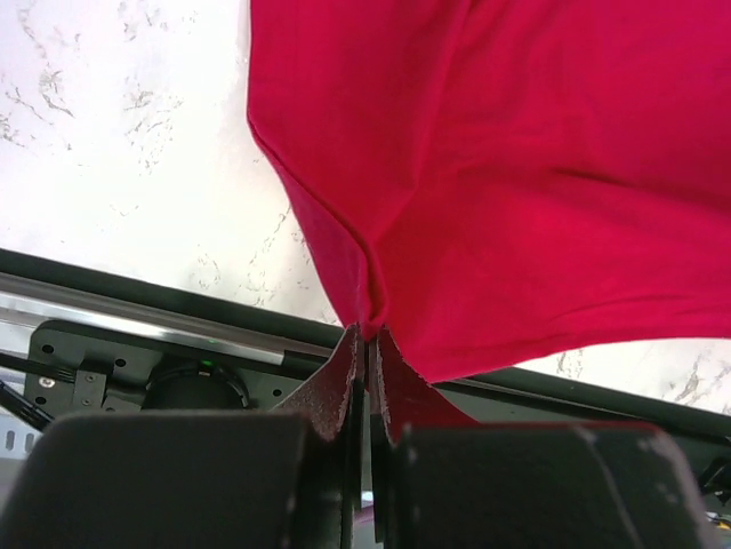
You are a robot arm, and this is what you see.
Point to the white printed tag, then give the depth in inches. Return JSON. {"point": null, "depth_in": null}
Find the cloth and give the pixel. Return JSON. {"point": [503, 172]}
Find the real distance, not the image one, between the spot at 51,343 and the spot at 71,142. Measure in inches. Return JSON. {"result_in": 4.8}
